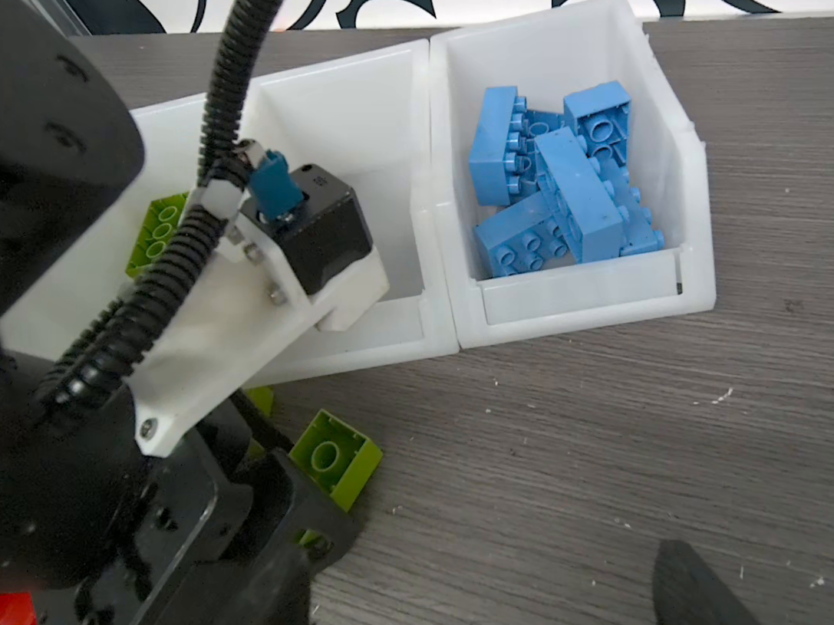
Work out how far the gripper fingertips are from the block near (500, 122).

23.1 cm.

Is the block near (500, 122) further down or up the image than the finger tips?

Up.

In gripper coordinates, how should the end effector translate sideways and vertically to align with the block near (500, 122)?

1.0 cm to the right / 2.7 cm up.

